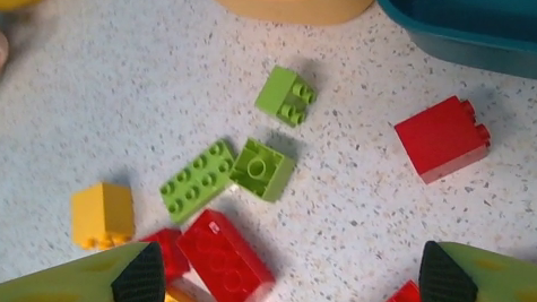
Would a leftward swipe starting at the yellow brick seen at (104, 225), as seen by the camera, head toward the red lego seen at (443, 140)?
No
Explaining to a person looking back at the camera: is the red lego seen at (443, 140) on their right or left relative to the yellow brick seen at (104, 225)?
Left
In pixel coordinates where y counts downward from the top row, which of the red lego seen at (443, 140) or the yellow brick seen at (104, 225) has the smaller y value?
The red lego
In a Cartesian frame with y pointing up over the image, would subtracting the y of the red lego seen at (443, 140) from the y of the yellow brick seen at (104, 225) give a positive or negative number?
Negative
